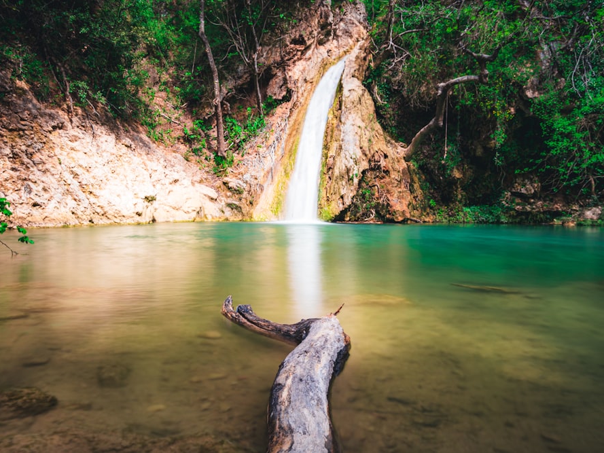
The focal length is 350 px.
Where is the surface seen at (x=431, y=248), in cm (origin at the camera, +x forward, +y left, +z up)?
(748, -276, -46)

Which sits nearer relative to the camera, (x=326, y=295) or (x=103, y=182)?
(x=326, y=295)

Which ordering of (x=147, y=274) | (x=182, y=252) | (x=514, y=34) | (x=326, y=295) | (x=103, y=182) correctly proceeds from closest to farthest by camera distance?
(x=326, y=295) → (x=147, y=274) → (x=182, y=252) → (x=103, y=182) → (x=514, y=34)

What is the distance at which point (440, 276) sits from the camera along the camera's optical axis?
15.6 feet

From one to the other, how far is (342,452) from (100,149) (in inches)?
529

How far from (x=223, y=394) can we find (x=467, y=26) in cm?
1726

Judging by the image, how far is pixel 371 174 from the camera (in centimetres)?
1395

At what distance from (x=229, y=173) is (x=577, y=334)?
14.6m

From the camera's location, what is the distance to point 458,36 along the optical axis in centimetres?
1510

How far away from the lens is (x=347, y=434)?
1.50 metres

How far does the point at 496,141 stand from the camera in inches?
575

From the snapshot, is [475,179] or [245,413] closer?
[245,413]

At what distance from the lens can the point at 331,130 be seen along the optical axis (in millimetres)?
14707

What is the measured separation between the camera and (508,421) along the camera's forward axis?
157 cm

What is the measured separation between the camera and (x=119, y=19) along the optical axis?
1310 cm

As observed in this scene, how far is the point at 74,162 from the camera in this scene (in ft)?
37.1

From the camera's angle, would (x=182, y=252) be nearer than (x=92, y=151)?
Yes

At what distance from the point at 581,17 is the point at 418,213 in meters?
8.98

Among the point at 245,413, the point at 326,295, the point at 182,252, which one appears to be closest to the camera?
the point at 245,413

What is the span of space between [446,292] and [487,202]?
1361 centimetres

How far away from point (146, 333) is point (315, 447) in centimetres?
178

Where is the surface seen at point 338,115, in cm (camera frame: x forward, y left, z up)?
(1479, -151, 468)

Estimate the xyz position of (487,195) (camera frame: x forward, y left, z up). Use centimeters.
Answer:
(1555, -820, 135)
